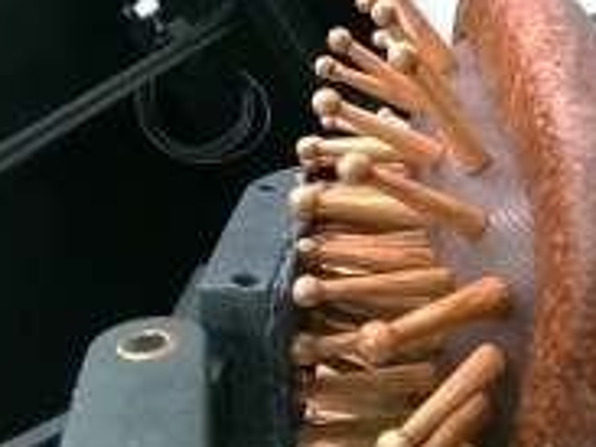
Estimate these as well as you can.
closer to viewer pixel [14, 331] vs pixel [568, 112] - Pixel [568, 112]
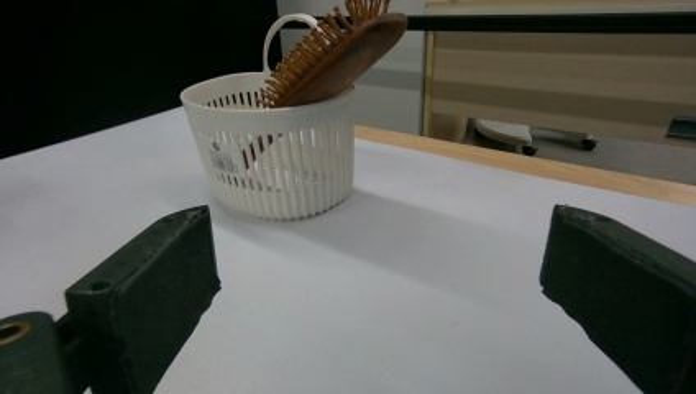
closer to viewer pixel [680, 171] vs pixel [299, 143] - Pixel [299, 143]
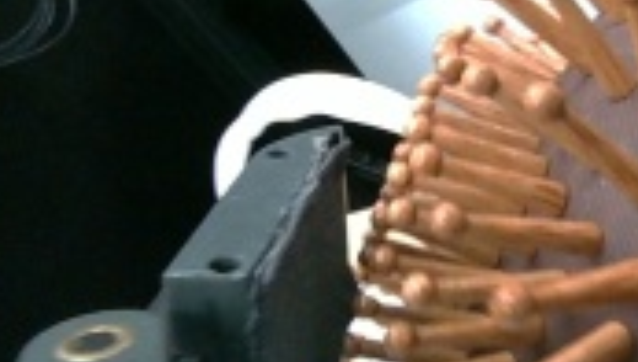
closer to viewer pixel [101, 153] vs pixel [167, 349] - Pixel [167, 349]
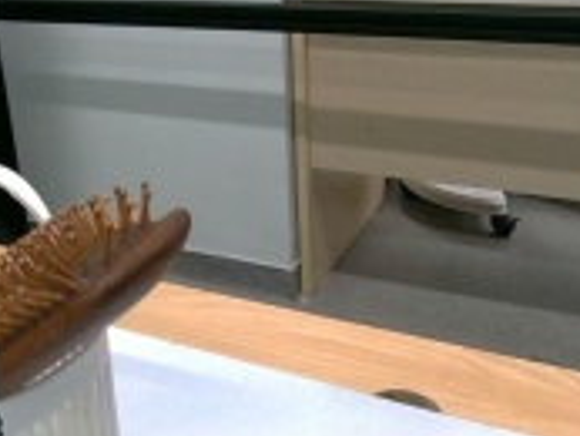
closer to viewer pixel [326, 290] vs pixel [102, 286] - Pixel [102, 286]
